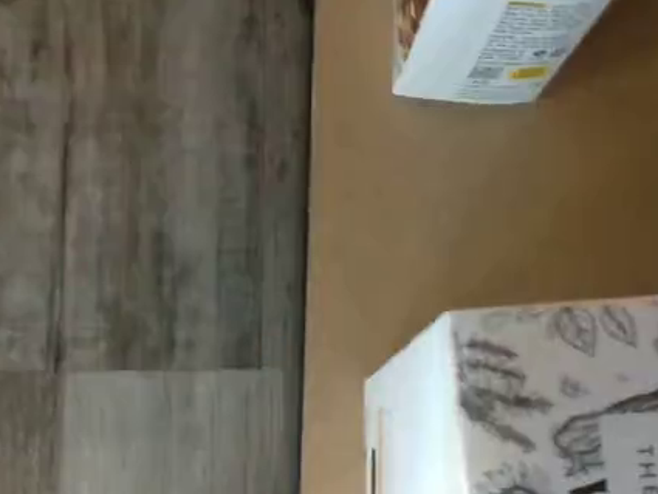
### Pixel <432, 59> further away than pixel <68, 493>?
Nope.

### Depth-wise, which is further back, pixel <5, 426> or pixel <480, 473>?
Pixel <5, 426>.

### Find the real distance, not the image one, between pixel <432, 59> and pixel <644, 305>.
About 18.0 centimetres.

